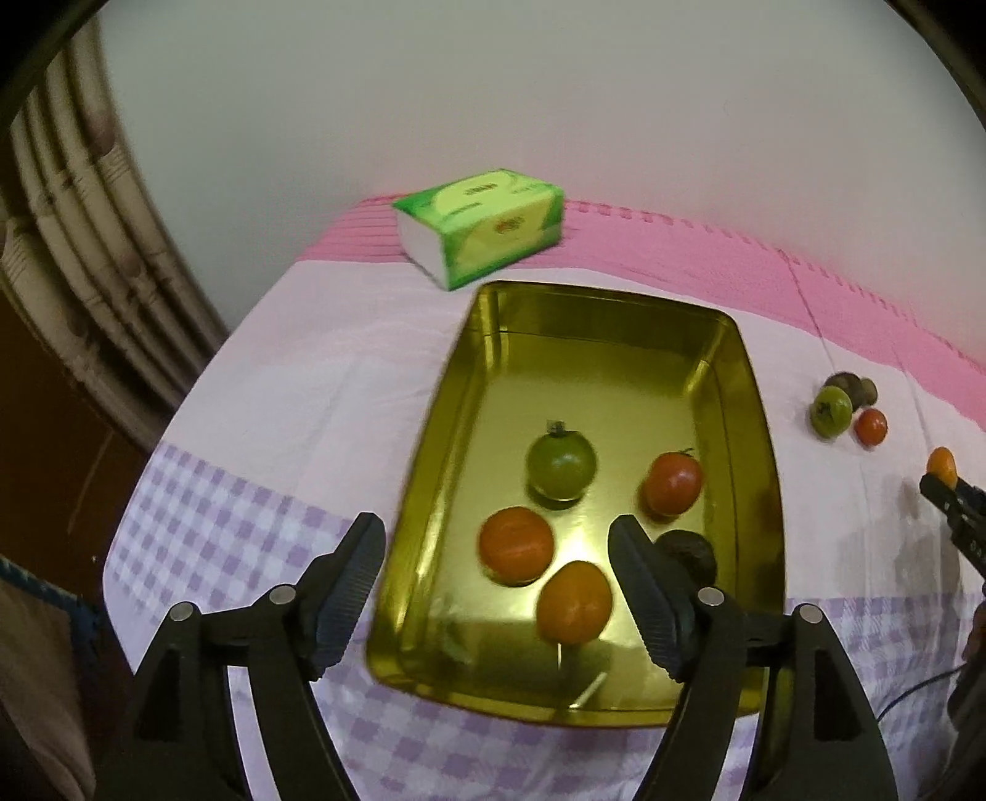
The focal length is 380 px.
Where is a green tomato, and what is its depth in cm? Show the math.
Pixel: (559, 457)
Opposite edges: (541, 495), (580, 434)
Span in pixels = sqrt((580 - 541)**2 + (495 - 434)**2) = 72 px
Physical span ~ 3.7 cm
Distance = focal length * physical span / span in pixels = 380 * 3.7 / 72 = 19.5 cm
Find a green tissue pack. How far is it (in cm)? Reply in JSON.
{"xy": [463, 229], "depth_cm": 27.2}
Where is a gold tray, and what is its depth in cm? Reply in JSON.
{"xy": [652, 376], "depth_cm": 24.3}
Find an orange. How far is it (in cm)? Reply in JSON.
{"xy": [577, 596], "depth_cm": 14.7}
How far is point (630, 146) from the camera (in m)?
0.320
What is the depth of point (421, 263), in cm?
32.6
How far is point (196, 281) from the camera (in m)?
0.737
